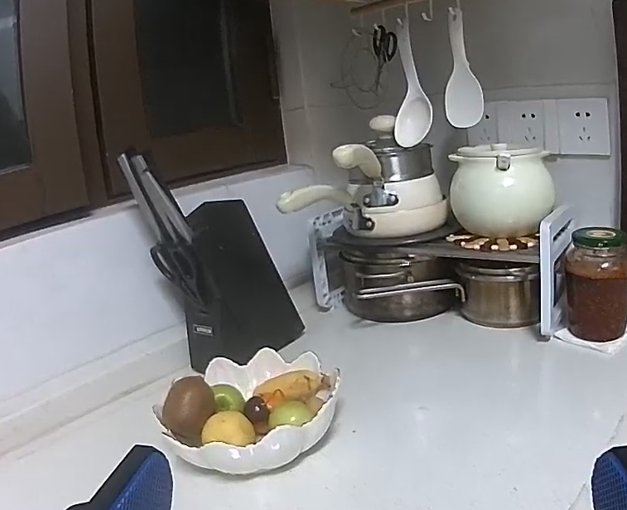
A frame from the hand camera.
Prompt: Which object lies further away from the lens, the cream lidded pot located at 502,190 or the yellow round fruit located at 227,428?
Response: cream lidded pot

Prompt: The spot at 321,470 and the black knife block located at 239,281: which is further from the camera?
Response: black knife block located at 239,281

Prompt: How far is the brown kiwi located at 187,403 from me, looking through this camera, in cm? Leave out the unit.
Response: 48.2

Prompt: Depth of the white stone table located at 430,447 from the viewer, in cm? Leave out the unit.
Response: 46.9

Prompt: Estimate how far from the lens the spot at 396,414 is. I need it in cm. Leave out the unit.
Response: 53.9

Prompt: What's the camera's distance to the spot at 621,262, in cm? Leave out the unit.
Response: 57.7

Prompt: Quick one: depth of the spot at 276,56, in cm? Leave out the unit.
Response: 90.9

